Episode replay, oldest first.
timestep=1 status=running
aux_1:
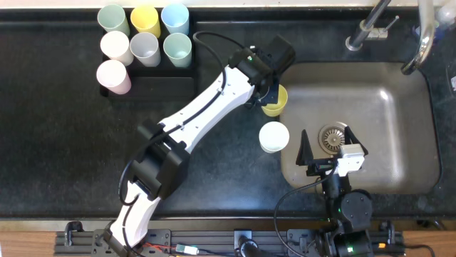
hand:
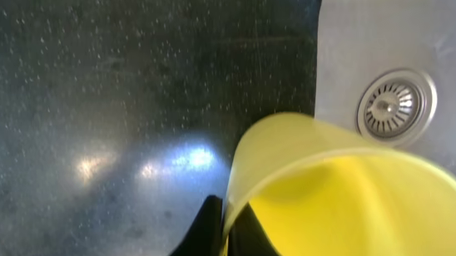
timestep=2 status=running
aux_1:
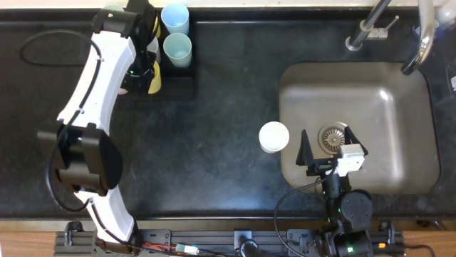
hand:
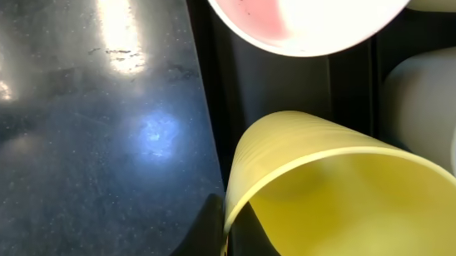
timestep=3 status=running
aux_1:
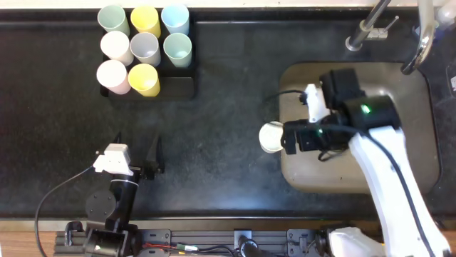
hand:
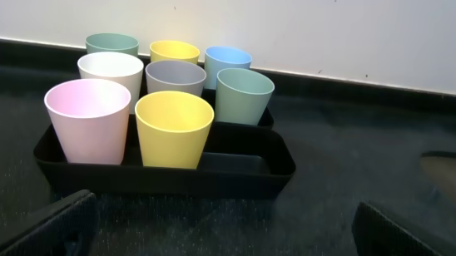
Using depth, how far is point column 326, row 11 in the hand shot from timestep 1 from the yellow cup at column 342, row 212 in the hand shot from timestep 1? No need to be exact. 10 cm.
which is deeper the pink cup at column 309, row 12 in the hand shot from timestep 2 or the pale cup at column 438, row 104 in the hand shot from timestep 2 The pink cup.
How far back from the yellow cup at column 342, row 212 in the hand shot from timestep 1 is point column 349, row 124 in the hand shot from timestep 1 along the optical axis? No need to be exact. 3 cm.
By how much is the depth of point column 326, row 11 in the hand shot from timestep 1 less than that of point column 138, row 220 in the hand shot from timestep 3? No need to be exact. 10 cm.
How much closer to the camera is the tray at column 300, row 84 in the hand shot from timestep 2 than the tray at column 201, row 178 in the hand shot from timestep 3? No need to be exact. 9 cm.
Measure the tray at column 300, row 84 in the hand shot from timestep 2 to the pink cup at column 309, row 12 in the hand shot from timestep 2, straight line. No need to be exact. 4 cm.
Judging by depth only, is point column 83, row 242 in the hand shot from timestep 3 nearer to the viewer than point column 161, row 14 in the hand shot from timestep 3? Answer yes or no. Yes.
